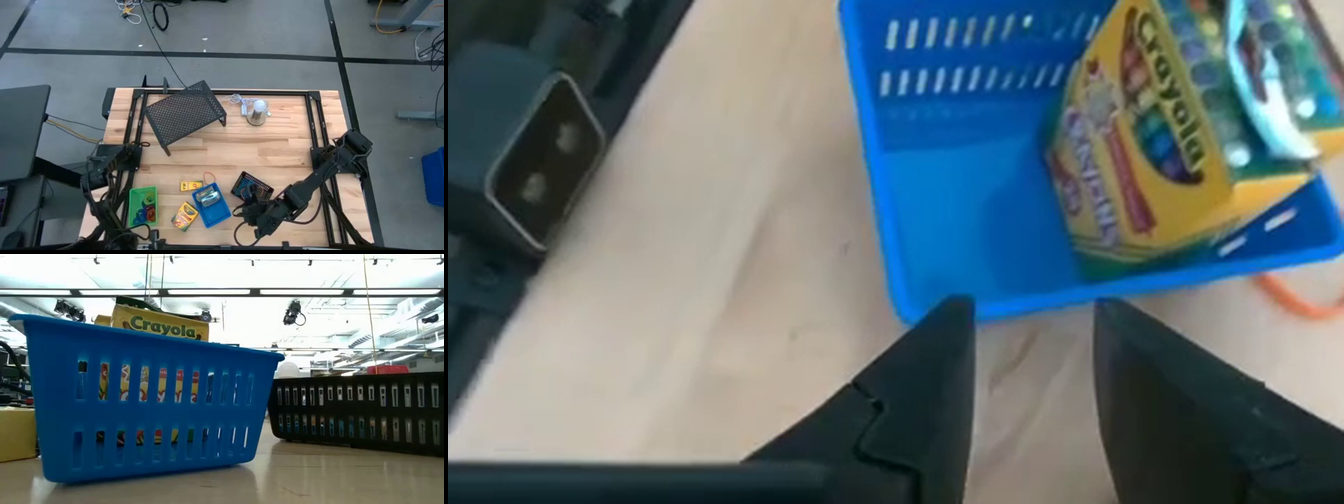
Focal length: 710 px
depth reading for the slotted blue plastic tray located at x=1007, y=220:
271 millimeters.
